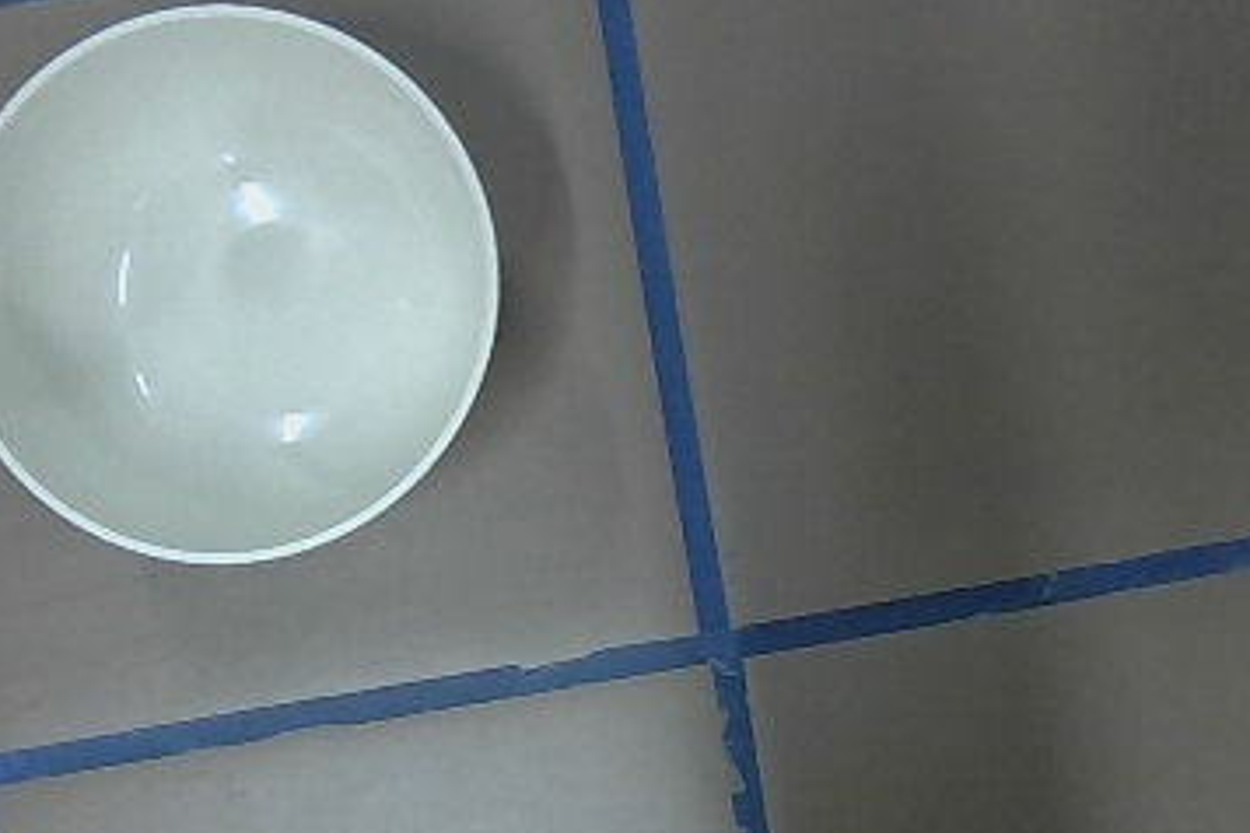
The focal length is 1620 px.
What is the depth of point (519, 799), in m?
0.51
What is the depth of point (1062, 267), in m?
0.51
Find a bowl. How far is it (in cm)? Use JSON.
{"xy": [225, 278], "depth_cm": 50.0}
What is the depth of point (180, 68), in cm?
45.3
